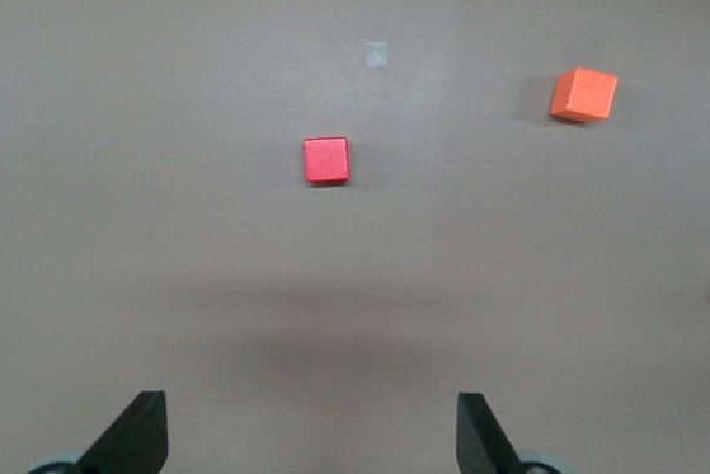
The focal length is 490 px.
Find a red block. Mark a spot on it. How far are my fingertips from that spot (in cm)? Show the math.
Where the fingertips would meet: at (313, 403), depth ≈ 16.4 cm
Red block: at (327, 158), depth ≈ 55.8 cm
Forward = object depth − fingertip depth = 55.8 − 16.4 = 39.4 cm
Right of the fingertips ≈ -0.9 cm
Down from the fingertips ≈ -13.0 cm
Distance = √(forward² + right² + down²) = √(39.4² + (-0.9)² + (-13.0)²) = 41.5 cm
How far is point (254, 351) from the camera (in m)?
0.62
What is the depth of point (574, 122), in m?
0.60
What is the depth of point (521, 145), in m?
0.60
